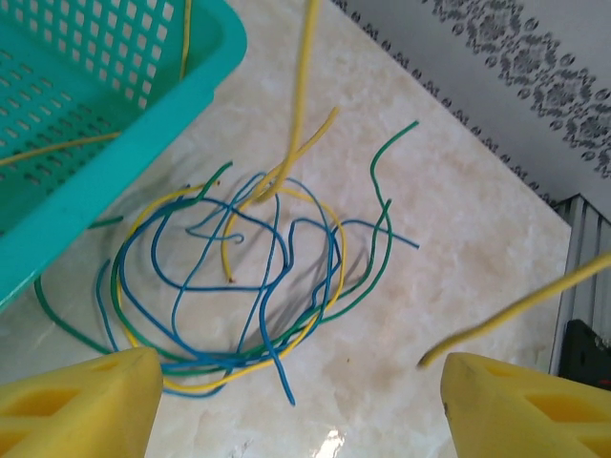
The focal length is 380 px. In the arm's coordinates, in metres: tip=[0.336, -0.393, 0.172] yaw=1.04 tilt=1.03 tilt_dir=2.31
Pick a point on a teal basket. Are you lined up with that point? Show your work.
Teal basket: at (90, 67)
Going straight down, the gripper lands at: (185, 406)
Error right in the picture ≈ -0.101 m
Error up in the picture ≈ 0.209 m
Picture right, in the arm's axes = (cos(yaw), sin(yaw)) = (cos(1.04), sin(1.04)) = (0.506, 0.862)
Picture up, in the arm's axes = (-sin(yaw), cos(yaw)) = (-0.862, 0.506)
Move = error right · picture right + error up · picture up = -0.101 · (0.506, 0.862) + 0.209 · (-0.862, 0.506) = (-0.231, 0.019) m
New position = tip + move = (0.336, -0.393) + (-0.231, 0.019) = (0.105, -0.374) m
Length of the move = √((-0.231)² + 0.019²) = 0.232 m
Lined up (within 0.02 m)? 0.232 ≥ 0.02, so no
